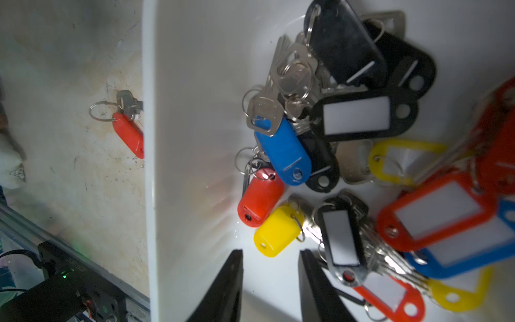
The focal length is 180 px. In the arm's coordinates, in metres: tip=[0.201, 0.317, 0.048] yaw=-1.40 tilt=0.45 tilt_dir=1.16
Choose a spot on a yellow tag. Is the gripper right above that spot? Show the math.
Yellow tag: pixel (275, 230)
Spot straight below the gripper: (279, 231)
Gap right in the picture ≈ -0.003 m
Gap up in the picture ≈ 0.000 m
Picture right, in the arm's axes = (cos(yaw), sin(yaw)) = (cos(-1.40), sin(-1.40)) = (0.170, -0.985)
Picture up, in the arm's axes = (-sin(yaw), cos(yaw)) = (0.985, 0.170)
Move = gap right × picture right + gap up × picture up = -0.003 × (0.170, -0.985) + 0.000 × (0.985, 0.170) = (-0.001, 0.003) m
New position = tip + move = (0.201, 0.317) + (-0.001, 0.003) = (0.200, 0.320) m
Length of the move = √((-0.001)² + 0.003²) = 0.003 m
Lined up (within 0.02 m)? 0.003 < 0.02, so yes
